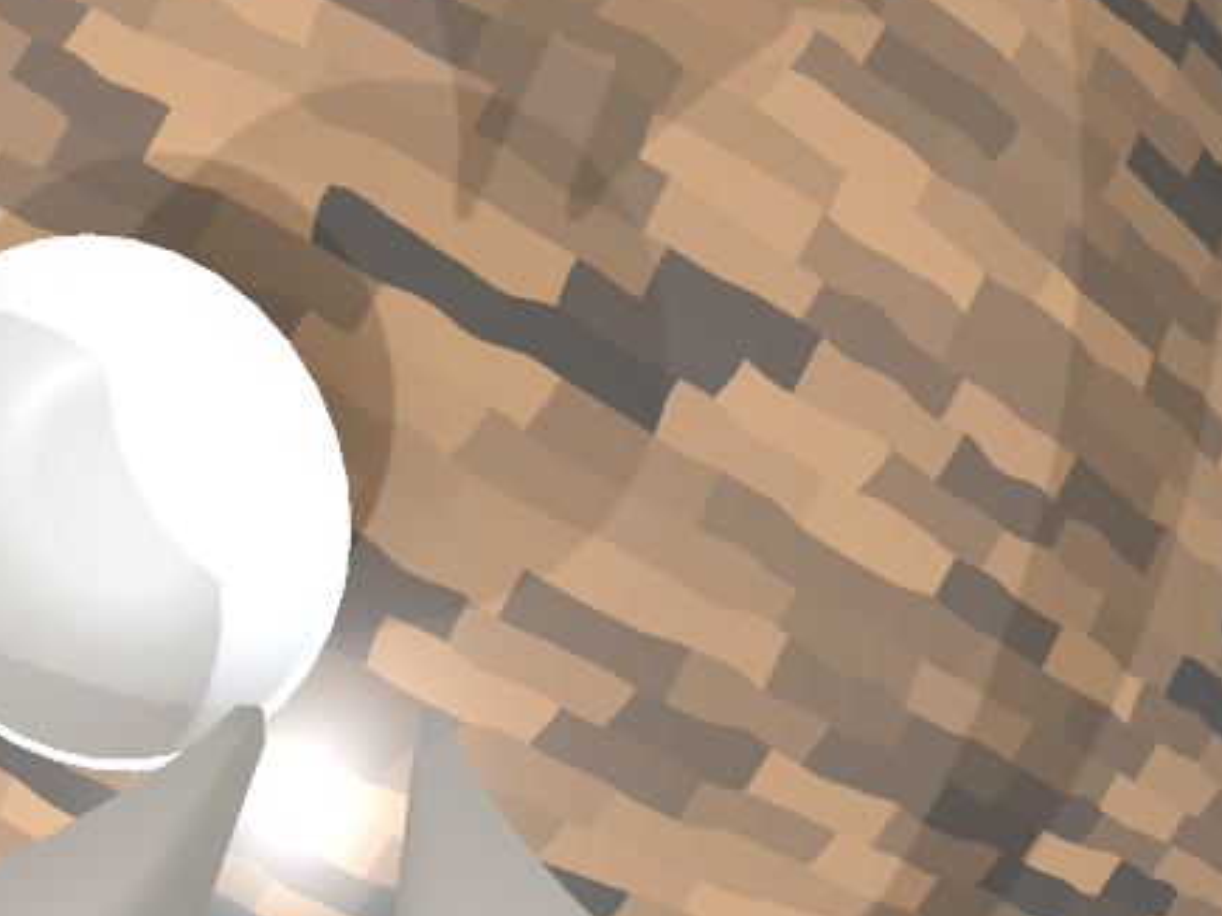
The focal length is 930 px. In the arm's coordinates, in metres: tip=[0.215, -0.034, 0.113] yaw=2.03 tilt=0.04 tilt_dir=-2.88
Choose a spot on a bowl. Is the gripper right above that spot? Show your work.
Bowl: pixel (102, 501)
Going straight down, the gripper lands at: (395, 538)
Offset right in the image ≈ -0.084 m
Offset up in the image ≈ 0.010 m
Image right, in the arm's axes = (cos(yaw), sin(yaw)) = (cos(2.03), sin(2.03)) = (-0.443, 0.896)
Image up, in the arm's axes = (-sin(yaw), cos(yaw)) = (-0.896, -0.443)
Move = offset right × image right + offset up × image up = -0.084 × (-0.443, 0.896) + 0.010 × (-0.896, -0.443) = (0.028, -0.080) m
Goal = tip + move = (0.215, -0.034) + (0.028, -0.080) = (0.243, -0.114) m
Length of the move = √(0.028² + (-0.080)²) = 0.085 m
Lined up (within 0.02 m)? 0.085 ≥ 0.02, so no
